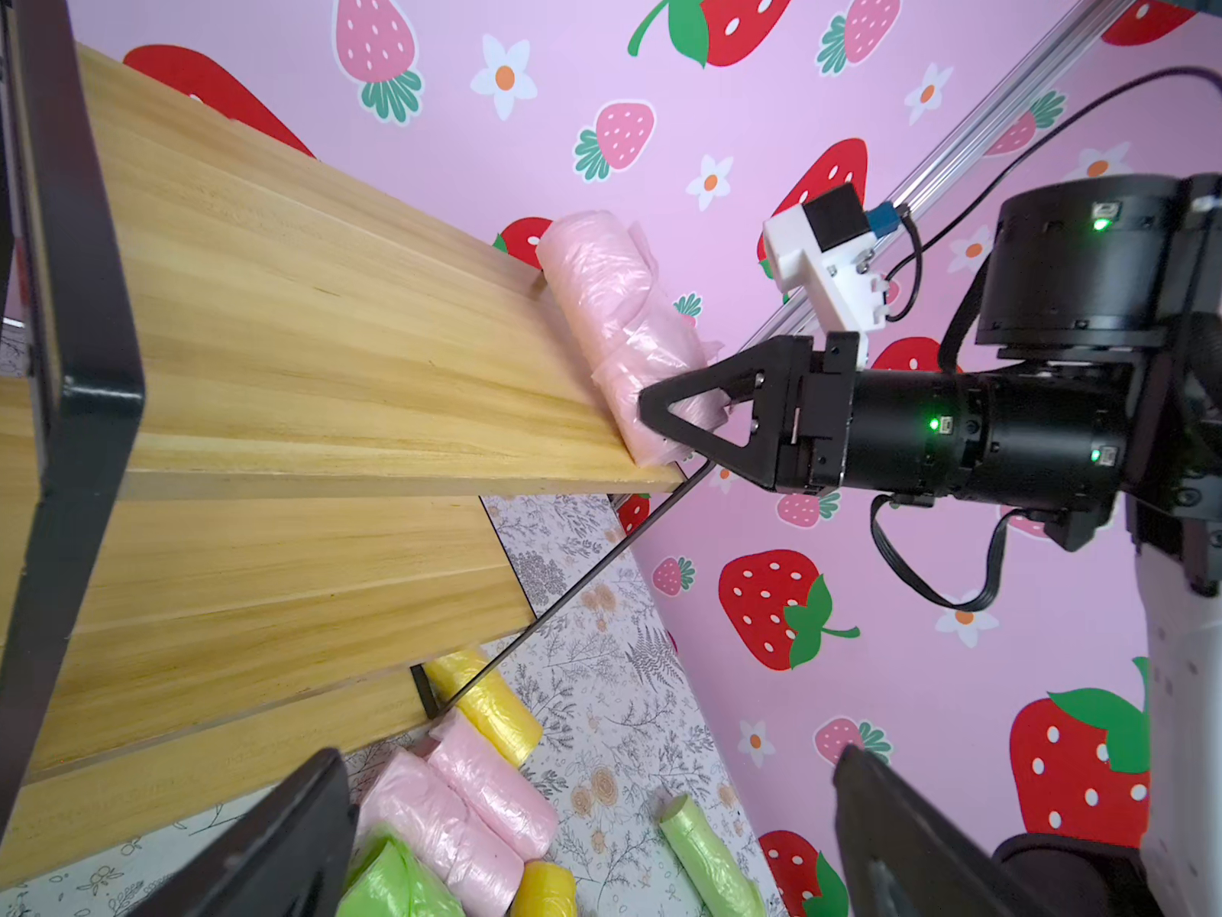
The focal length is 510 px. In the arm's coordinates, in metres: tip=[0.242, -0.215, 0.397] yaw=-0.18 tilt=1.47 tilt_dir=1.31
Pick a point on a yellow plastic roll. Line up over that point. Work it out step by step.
Yellow plastic roll: pixel (490, 704)
Spot straight below the gripper: (471, 859)
Error right in the image ≈ 0.137 m
Error up in the image ≈ 0.245 m
Image right, in the arm's axes = (cos(yaw), sin(yaw)) = (cos(-0.18), sin(-0.18)) = (0.984, -0.179)
Image up, in the arm's axes = (-sin(yaw), cos(yaw)) = (0.179, 0.984)
Move = error right * image right + error up * image up = 0.137 * (0.984, -0.179) + 0.245 * (0.179, 0.984) = (0.179, 0.217) m
Target = tip + move = (0.242, -0.215) + (0.179, 0.217) = (0.421, 0.002) m
Distance to move = sqrt(0.179^2 + 0.217^2) = 0.281 m
Lined up before the move (within 0.02 m)? 0.281 >= 0.02, so no
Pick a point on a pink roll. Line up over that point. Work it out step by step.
Pink roll: pixel (464, 759)
Spot straight below the gripper: (471, 859)
Error right in the image ≈ 0.125 m
Error up in the image ≈ 0.192 m
Image right, in the arm's axes = (cos(yaw), sin(yaw)) = (cos(-0.18), sin(-0.18)) = (0.984, -0.179)
Image up, in the arm's axes = (-sin(yaw), cos(yaw)) = (0.179, 0.984)
Move = error right * image right + error up * image up = 0.125 * (0.984, -0.179) + 0.192 * (0.179, 0.984) = (0.157, 0.167) m
Target = tip + move = (0.242, -0.215) + (0.157, 0.167) = (0.399, -0.048) m
Distance to move = sqrt(0.157^2 + 0.167^2) = 0.229 m
Lined up before the move (within 0.02 m)? 0.229 >= 0.02, so no
